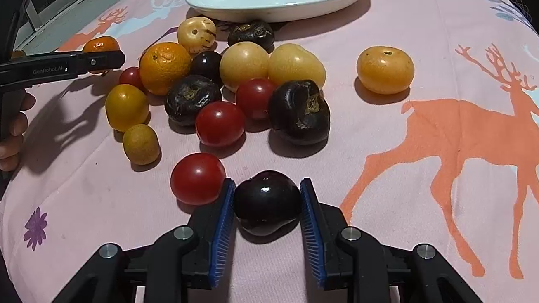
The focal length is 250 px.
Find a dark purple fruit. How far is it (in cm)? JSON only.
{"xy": [267, 200], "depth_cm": 10.7}
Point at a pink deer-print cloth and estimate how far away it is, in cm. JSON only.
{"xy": [478, 165], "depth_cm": 12.0}
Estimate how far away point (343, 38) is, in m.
0.23
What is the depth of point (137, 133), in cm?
15.2
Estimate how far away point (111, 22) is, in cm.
38.9
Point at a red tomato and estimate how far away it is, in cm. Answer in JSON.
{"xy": [196, 178], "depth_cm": 12.4}
